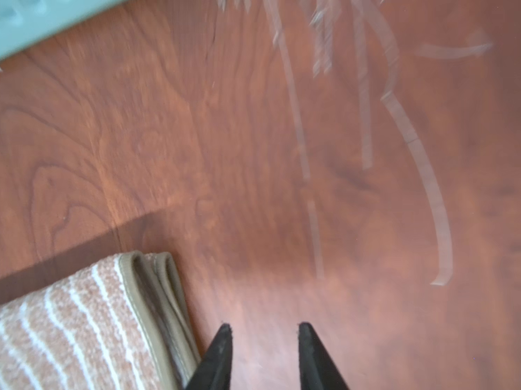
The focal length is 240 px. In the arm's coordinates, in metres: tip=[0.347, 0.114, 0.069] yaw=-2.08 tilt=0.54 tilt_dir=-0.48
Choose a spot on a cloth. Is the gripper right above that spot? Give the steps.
Cloth: pixel (88, 349)
Where the gripper would land: (273, 298)
Gap right in the picture ≈ -0.111 m
Gap up in the picture ≈ -0.027 m
Picture right, in the arm's axes = (cos(yaw), sin(yaw)) = (cos(-2.08), sin(-2.08)) = (-0.487, -0.873)
Picture up, in the arm's axes = (-sin(yaw), cos(yaw)) = (0.873, -0.487)
Move = gap right · picture right + gap up · picture up = -0.111 · (-0.487, -0.873) + (-0.027) · (0.873, -0.487) = (0.030, 0.110) m
Goal = tip + move = (0.347, 0.114) + (0.030, 0.110) = (0.377, 0.224) m
Length of the move = √(0.030² + 0.110²) = 0.114 m
Lined up (within 0.02 m)? 0.114 ≥ 0.02, so no
